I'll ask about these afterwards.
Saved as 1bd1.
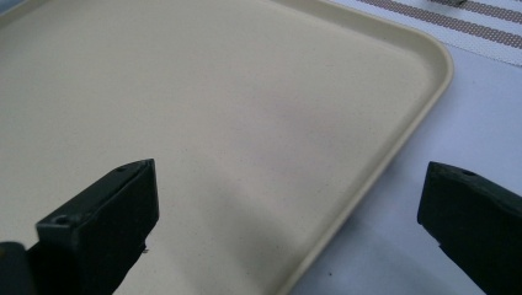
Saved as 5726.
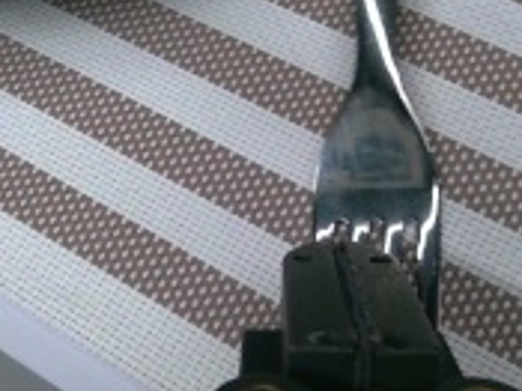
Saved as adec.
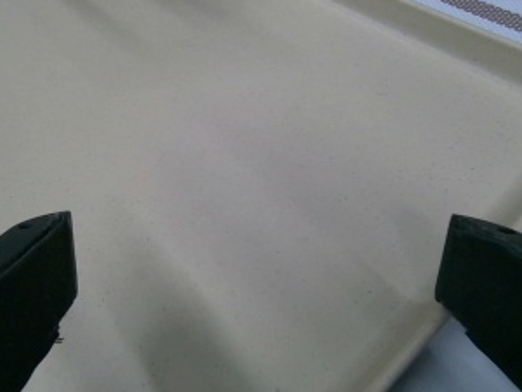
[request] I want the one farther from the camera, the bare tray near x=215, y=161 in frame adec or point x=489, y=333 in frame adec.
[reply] the bare tray near x=215, y=161 in frame adec
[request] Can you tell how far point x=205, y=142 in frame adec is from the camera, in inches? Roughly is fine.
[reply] 6 inches
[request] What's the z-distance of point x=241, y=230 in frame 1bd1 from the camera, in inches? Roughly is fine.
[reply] 5 inches
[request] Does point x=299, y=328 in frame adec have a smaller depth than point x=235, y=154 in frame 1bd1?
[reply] yes
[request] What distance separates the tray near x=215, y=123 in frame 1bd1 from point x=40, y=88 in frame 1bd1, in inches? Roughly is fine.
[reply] 6 inches
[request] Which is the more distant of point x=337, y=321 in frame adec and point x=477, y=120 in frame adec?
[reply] point x=477, y=120 in frame adec
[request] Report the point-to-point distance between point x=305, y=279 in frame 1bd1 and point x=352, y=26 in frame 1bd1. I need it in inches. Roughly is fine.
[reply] 6 inches
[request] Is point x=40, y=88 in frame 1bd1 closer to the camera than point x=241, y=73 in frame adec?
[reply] no
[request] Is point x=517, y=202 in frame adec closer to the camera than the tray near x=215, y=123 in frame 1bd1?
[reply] yes
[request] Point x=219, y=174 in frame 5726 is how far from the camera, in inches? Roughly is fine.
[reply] 5 inches
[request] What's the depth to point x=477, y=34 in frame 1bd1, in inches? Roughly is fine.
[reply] 7 inches
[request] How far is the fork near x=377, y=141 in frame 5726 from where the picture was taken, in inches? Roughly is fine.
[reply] 5 inches
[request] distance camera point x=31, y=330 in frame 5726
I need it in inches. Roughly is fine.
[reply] 5 inches
